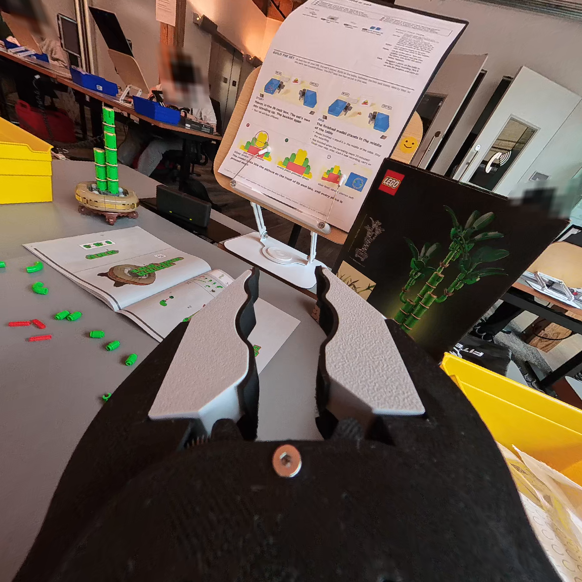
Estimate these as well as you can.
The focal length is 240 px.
the surface at (521,354) z distance from camera ... 212.1 centimeters.
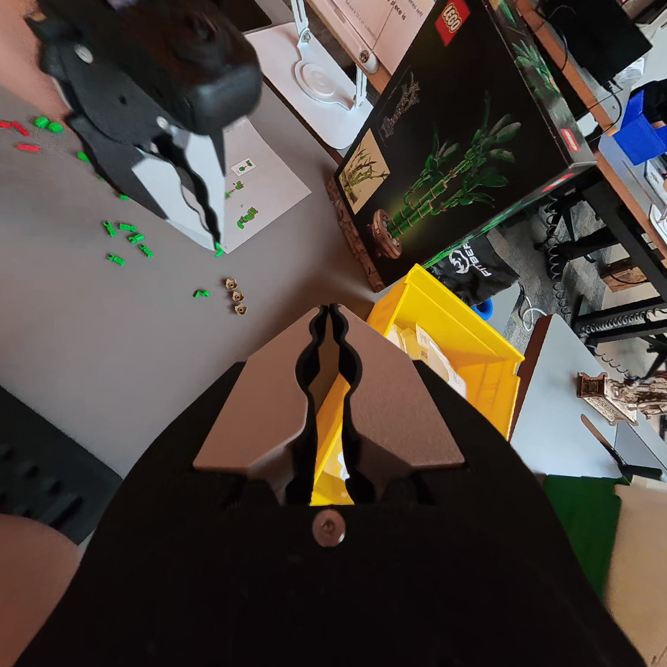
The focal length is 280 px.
the surface at (666,204) z distance from camera ... 130.1 centimeters.
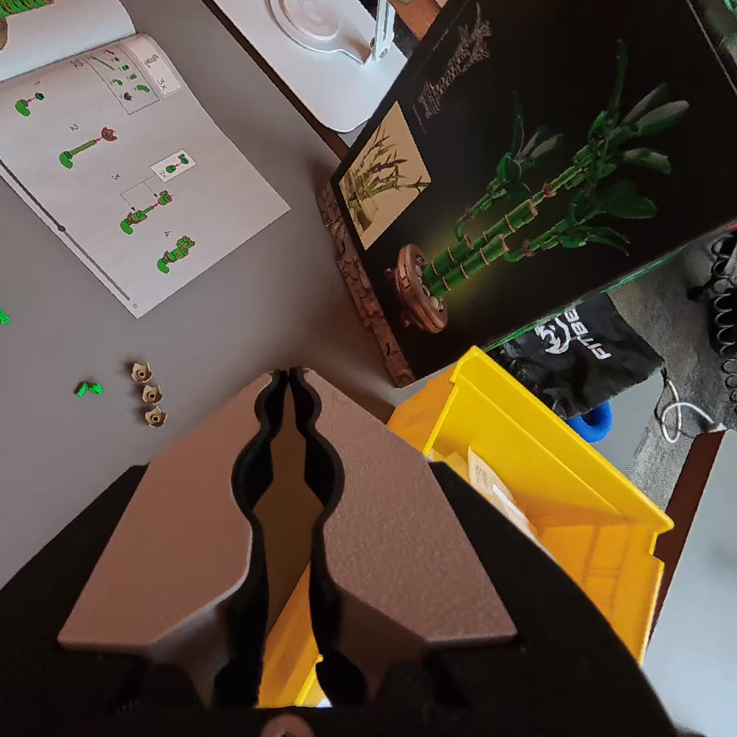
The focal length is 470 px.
the surface at (712,331) z distance from camera ... 225.1 centimeters.
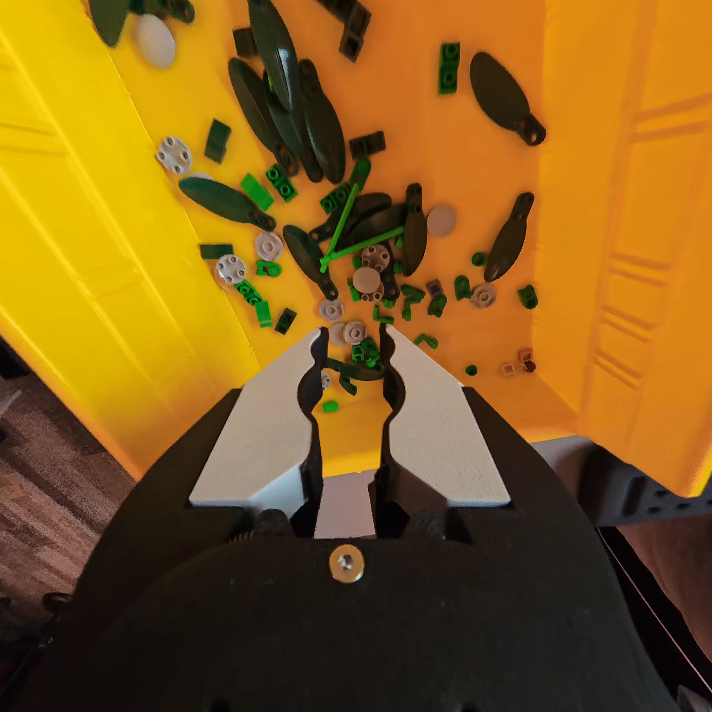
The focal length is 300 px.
the surface at (130,47) z distance from camera ... 12.9 centimeters.
